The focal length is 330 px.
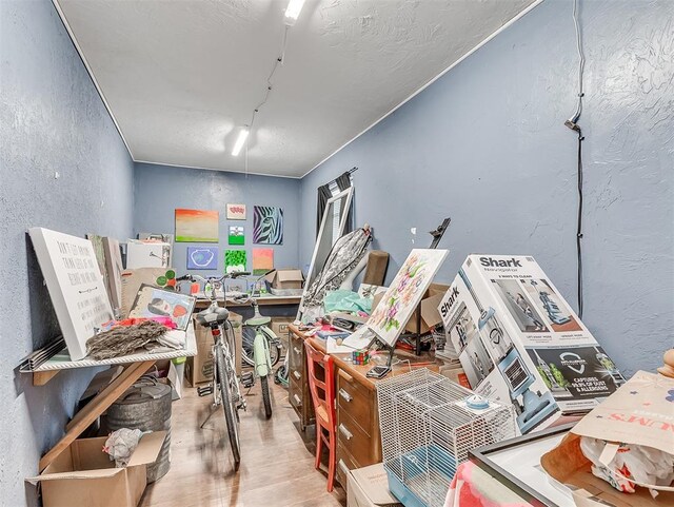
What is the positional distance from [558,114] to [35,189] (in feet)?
8.17

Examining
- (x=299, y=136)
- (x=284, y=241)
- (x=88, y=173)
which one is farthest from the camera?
(x=284, y=241)

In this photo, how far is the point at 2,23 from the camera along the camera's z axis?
1186mm

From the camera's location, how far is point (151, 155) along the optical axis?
4383mm

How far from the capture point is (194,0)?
1730mm

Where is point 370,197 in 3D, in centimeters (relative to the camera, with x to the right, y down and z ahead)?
(34, -57, 335)

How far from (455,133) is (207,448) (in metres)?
2.90

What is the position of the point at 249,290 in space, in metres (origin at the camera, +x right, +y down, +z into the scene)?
(-1.34, 0.56, 5.06)

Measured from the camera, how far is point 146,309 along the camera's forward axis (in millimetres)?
2137

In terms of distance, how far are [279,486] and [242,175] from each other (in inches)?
170

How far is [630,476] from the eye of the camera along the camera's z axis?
2.24 feet

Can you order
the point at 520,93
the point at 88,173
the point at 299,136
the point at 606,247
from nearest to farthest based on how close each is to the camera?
the point at 606,247 → the point at 520,93 → the point at 88,173 → the point at 299,136

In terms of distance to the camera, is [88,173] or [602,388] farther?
[88,173]

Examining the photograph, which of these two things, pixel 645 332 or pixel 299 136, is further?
pixel 299 136

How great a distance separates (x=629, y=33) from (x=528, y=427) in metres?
1.62

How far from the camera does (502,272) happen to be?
4.86 ft

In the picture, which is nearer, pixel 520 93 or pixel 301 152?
pixel 520 93

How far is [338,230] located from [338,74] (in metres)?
1.90

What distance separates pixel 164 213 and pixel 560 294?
4.86m

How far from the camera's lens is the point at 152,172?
15.5ft

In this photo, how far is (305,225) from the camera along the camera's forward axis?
5316 mm

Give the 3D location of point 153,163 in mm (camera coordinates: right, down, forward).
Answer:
(-2628, -1280, 4730)

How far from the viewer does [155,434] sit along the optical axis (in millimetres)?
1933
